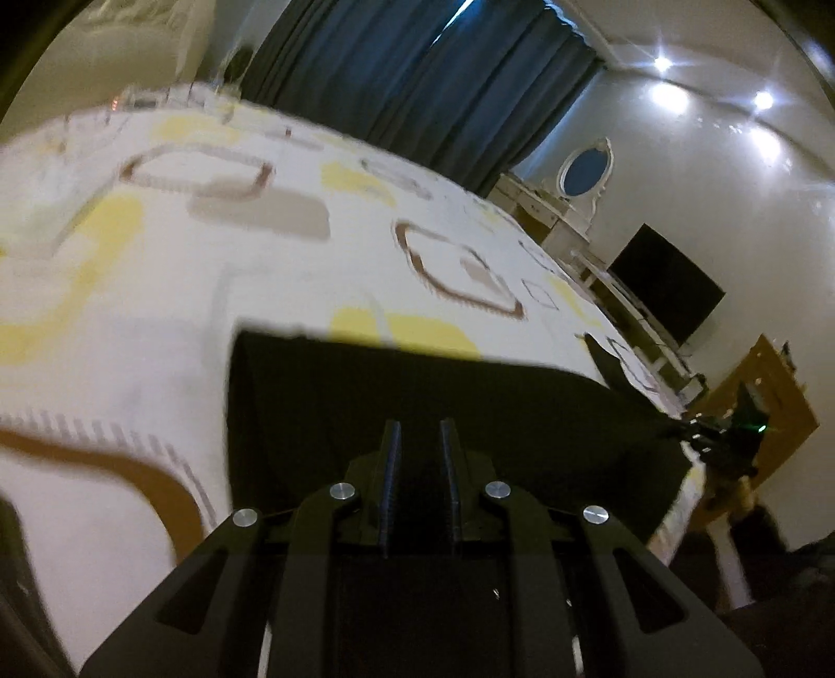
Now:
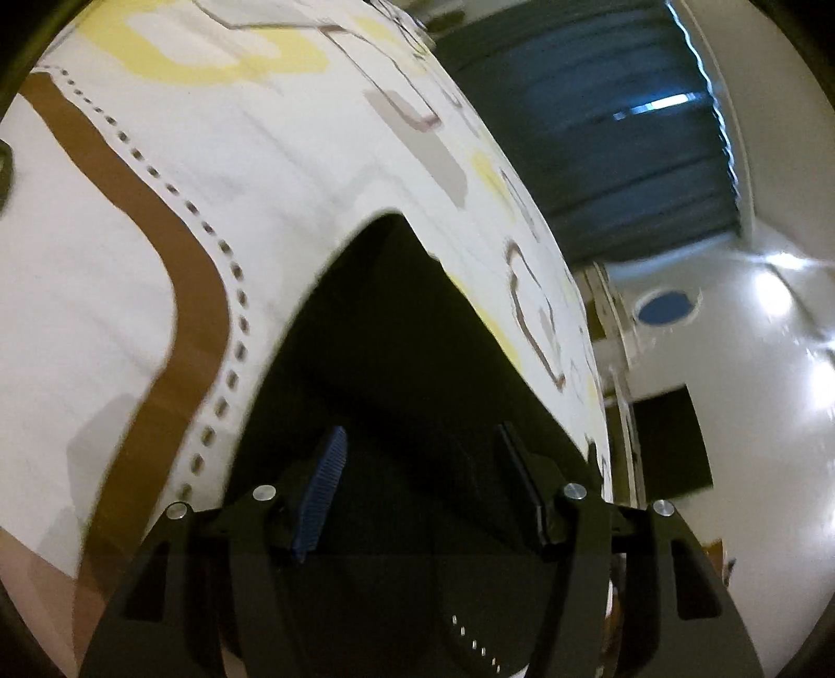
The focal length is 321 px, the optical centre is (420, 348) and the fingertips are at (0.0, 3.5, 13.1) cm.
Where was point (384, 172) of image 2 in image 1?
[238, 269]
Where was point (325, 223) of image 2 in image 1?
[211, 362]
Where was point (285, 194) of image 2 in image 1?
[171, 366]
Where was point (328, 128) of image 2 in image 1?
[172, 275]
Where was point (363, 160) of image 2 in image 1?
[215, 275]
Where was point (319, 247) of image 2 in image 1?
[216, 387]
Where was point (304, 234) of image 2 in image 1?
[199, 387]
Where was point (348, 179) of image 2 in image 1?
[209, 304]
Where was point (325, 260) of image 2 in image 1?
[222, 395]
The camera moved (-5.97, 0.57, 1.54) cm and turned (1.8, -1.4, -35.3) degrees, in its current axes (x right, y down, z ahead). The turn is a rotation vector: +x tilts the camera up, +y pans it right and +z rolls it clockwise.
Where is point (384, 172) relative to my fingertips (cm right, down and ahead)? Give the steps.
Same point in image 1: (238, 269)
Lens distortion: too large to triangulate
Estimated depth ≈ 23.6 cm
Right of the camera ≈ -2.9 cm
Down from the camera ≈ -14.6 cm
Offset = (right, down, depth) - fingertips = (-2.9, -14.6, 23.6) - (0.0, 3.5, 13.1) = (-2.9, -18.1, 10.5) cm
Would closing now pinch that exact spot? no
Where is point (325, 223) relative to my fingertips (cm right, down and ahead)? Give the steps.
Same point in image 1: (211, 362)
Lens distortion: too large to triangulate
Estimated depth ≈ 15.9 cm
Right of the camera ≈ -5.1 cm
Down from the camera ≈ -6.8 cm
Offset = (right, down, depth) - fingertips = (-5.1, -6.8, 15.9) - (0.0, 3.5, 13.1) = (-5.1, -10.3, 2.8) cm
Would closing now pinch that exact spot? no
